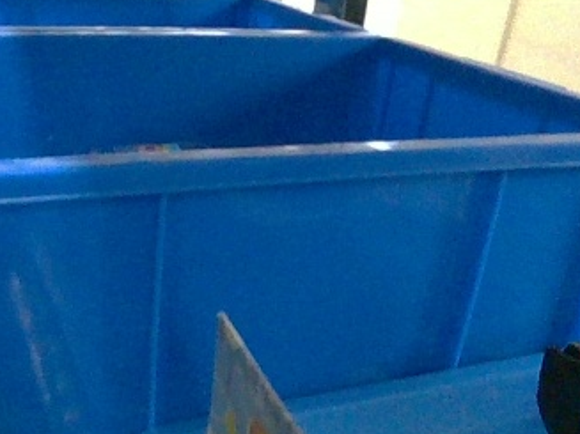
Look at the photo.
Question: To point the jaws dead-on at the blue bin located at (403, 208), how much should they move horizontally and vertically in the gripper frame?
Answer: 102 mm to the right, 119 mm down

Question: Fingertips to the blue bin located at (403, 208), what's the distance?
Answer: 296 mm

